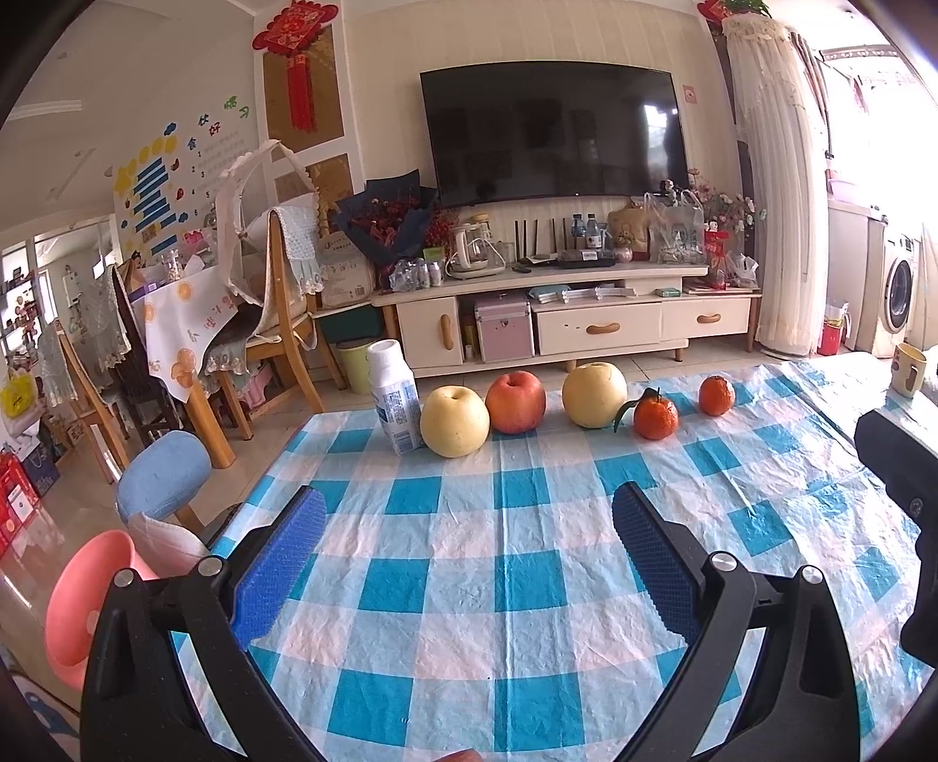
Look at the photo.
Could you estimate how far the yellow pear at <455, 421> is from the camera? Report lengths in cm. Round it. Number only. 39
For this image, determine the depth of the blue-checked tablecloth at <503, 587>. Report lengths in cm. Round it. Number only. 25
Estimate the true distance between the blue-checked tablecloth at <503, 587> and the white plastic bottle at <395, 405>. Report lengths in cm. Round it. Number only. 23
I need the actual distance from the red apple at <515, 401> to the yellow pear at <455, 421>, not the on-screen one. Report lengths in cm. Round it. Number only. 8
width check, the white plastic bottle at <395, 405> vs 10 cm: is it wider nope
